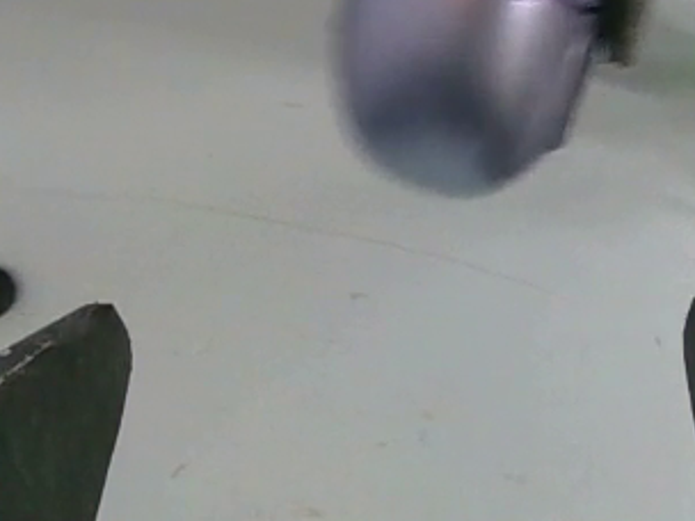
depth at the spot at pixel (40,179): 44.0 cm
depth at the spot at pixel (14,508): 11.5 cm
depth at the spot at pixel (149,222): 44.2 cm
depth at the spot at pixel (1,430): 11.0 cm
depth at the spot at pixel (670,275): 49.2 cm
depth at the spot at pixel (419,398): 43.3 cm
